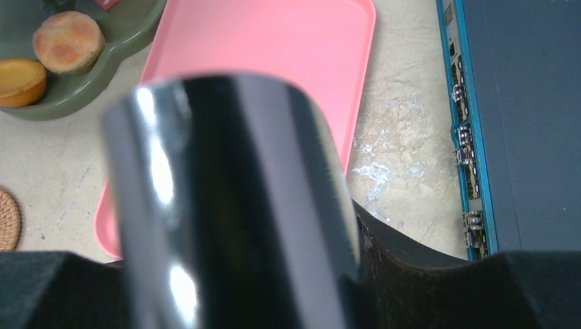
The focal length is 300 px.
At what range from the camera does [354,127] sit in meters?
0.273

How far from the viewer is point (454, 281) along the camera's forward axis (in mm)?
46

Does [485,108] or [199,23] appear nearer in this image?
[485,108]

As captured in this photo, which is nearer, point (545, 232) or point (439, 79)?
point (545, 232)

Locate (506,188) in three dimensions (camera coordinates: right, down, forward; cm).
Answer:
(15.7, 1.4, 22.0)

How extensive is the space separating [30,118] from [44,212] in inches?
4.04

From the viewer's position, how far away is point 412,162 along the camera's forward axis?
272 millimetres

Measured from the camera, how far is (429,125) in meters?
0.277

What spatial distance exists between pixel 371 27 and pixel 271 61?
10.6 centimetres

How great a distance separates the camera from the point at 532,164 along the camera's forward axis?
22.1cm

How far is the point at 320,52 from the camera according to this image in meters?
0.301

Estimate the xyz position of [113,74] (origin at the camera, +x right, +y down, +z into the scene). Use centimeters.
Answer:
(-19.8, -10.3, 31.9)

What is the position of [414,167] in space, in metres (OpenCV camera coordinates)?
(0.108, -0.002, 0.271)

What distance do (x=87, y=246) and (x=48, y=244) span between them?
4.1 centimetres

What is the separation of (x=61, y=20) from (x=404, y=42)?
342 mm

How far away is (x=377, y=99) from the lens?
0.287 meters

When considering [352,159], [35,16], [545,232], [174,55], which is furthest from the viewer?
[35,16]

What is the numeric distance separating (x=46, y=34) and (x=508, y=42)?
0.422m

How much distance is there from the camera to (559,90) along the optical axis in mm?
230

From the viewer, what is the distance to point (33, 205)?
297 millimetres

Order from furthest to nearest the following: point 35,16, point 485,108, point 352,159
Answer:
point 35,16 → point 352,159 → point 485,108

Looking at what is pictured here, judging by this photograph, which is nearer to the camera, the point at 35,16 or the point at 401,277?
the point at 401,277

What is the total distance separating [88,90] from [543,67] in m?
0.420
